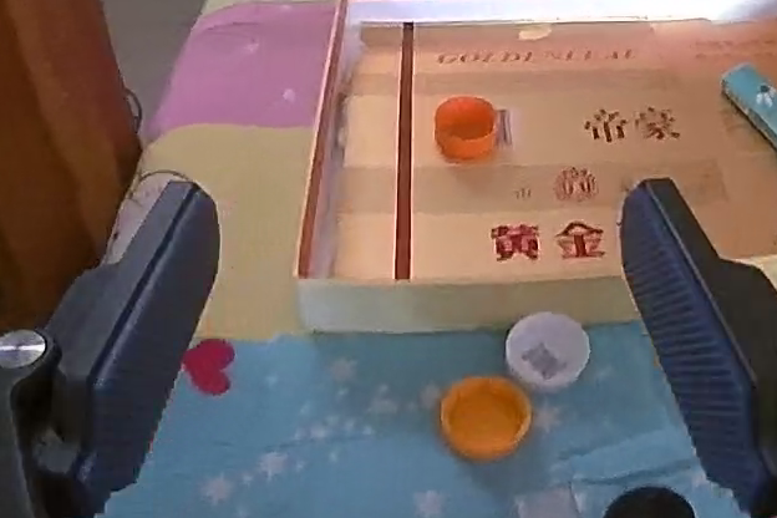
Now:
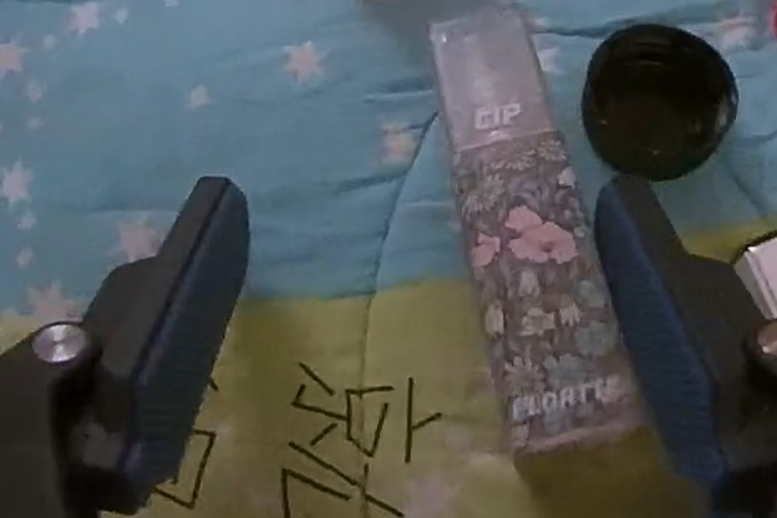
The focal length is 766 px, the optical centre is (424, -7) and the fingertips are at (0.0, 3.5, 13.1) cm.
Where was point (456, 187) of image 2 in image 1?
out of view
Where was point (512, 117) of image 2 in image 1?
out of view
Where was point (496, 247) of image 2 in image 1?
out of view
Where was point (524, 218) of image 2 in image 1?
out of view
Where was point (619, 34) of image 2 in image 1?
[627, 492]
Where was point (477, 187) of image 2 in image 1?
out of view
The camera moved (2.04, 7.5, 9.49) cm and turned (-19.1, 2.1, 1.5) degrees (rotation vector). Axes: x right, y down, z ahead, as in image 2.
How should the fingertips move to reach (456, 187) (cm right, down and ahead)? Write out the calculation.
Match in image 1: out of view, so can't triangulate
Depth by eye: about 12.3 cm
Right of the camera = (x - centre x) * depth / focal length = (456 - 424) * 12.3 / 766 = 0.5 cm
Down from the camera = (y - centre y) * depth / focal length = (187 - (-7)) * 12.3 / 766 = 3.1 cm
From the fingertips = (right, down, depth) - fingertips = (0.5, 3.1, 12.3) - (0.0, 3.5, 13.1) = (0.5, -0.4, -0.8) cm
Between the fingers? yes
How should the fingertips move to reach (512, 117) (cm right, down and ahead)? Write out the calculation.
Match in image 1: out of view, so can't triangulate
Depth by eye: about 12.8 cm
Right of the camera = (x - centre x) * depth / focal length = (512 - 424) * 12.8 / 766 = 1.5 cm
Down from the camera = (y - centre y) * depth / focal length = (117 - (-7)) * 12.8 / 766 = 2.1 cm
From the fingertips = (right, down, depth) - fingertips = (1.5, 2.1, 12.8) - (0.0, 3.5, 13.1) = (1.5, -1.4, -0.3) cm
Between the fingers? maybe
